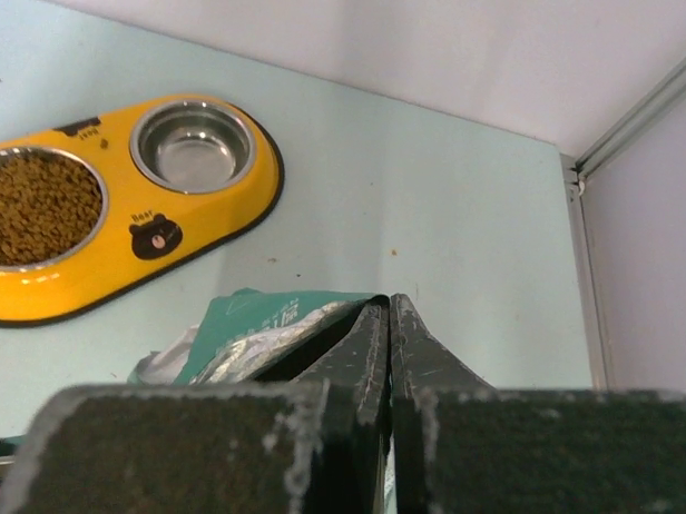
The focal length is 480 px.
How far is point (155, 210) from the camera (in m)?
0.494
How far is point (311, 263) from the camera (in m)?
0.573
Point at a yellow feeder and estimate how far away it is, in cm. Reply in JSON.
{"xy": [180, 157], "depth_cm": 57.6}
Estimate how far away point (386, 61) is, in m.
0.685
